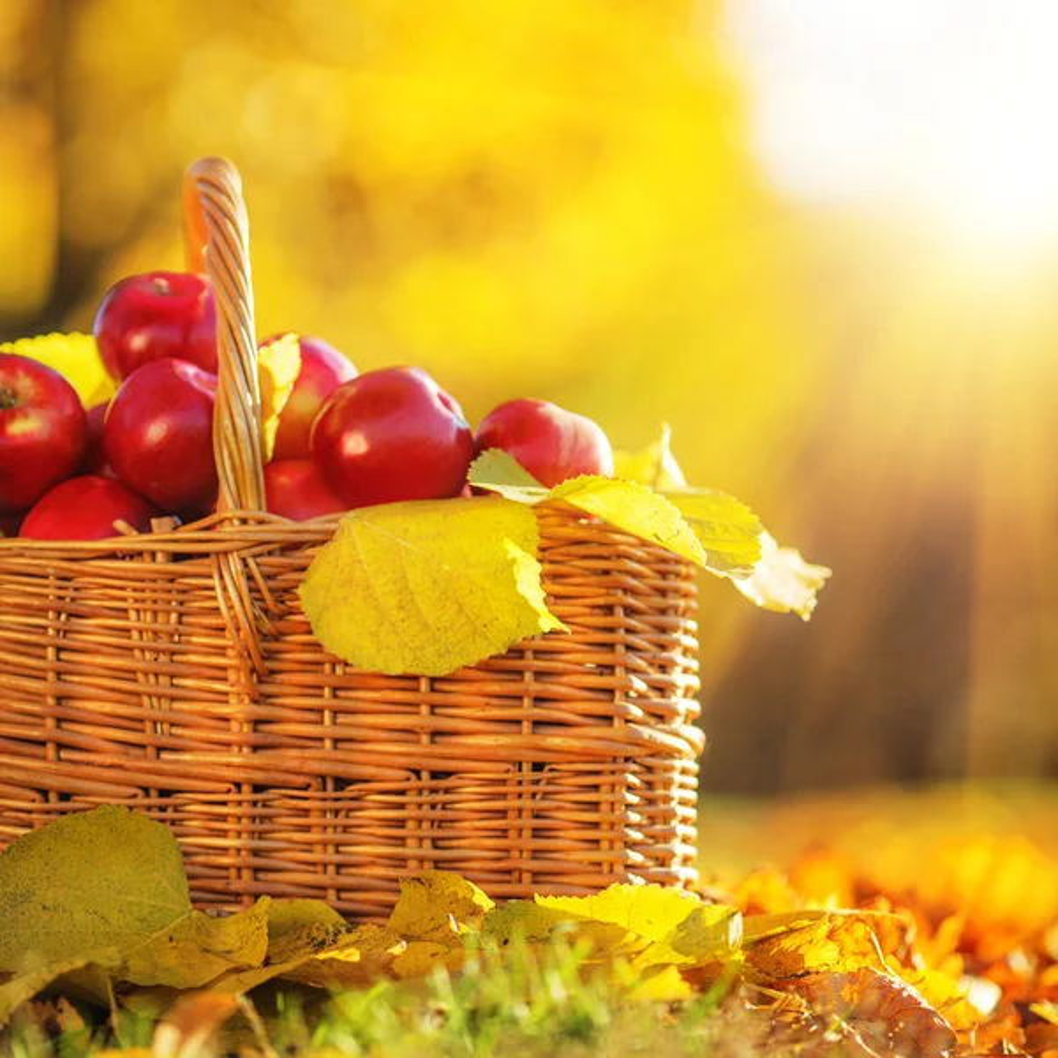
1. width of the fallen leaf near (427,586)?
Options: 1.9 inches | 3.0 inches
3.0 inches
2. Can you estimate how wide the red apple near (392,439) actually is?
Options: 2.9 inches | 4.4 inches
2.9 inches
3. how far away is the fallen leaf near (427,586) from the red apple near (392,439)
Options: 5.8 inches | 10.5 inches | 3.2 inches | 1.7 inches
3.2 inches
